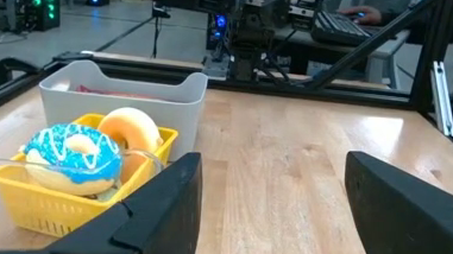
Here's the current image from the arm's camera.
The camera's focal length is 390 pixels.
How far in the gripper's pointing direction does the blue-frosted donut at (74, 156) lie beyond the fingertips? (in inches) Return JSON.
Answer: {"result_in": 7.7}
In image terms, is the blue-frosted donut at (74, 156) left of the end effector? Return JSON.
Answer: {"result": true}
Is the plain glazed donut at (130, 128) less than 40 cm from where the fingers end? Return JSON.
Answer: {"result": true}
